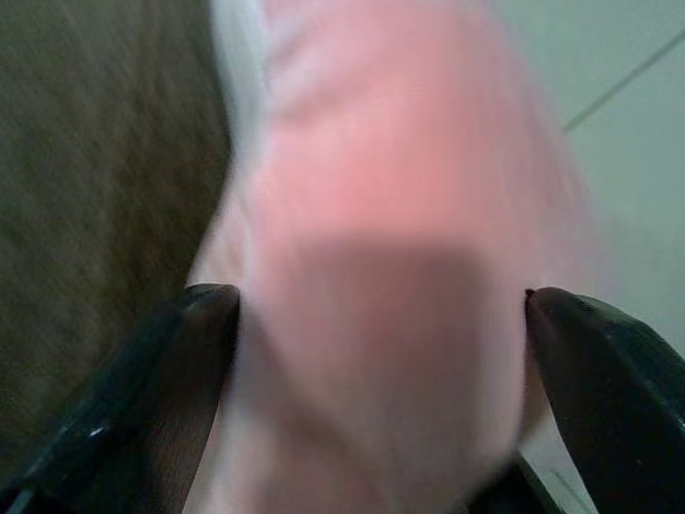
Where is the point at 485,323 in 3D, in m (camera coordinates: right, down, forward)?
(0.028, 0.013, 0.086)

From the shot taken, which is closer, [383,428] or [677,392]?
[677,392]

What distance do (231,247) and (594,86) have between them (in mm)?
444

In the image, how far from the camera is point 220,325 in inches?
3.40

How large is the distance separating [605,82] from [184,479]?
18.99 inches

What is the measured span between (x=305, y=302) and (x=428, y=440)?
0.120 feet

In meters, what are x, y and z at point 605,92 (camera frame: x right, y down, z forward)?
(0.248, -0.155, 0.416)

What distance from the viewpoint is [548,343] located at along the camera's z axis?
9.1 cm

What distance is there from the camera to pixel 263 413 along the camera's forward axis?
0.089m

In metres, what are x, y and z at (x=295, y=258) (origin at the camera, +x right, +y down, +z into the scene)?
(-0.010, 0.000, 0.094)

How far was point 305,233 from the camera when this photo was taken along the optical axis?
0.094m

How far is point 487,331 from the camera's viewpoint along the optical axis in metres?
0.086

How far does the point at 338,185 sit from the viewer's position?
96mm

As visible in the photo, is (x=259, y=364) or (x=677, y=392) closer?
(x=677, y=392)

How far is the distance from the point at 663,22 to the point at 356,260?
497mm

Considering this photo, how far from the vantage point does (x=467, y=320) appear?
0.087 meters

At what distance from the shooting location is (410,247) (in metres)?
0.092

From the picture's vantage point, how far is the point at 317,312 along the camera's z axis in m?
0.091

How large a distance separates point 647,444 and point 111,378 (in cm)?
8.0

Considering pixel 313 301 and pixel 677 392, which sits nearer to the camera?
pixel 677 392

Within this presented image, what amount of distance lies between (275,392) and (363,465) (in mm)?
23
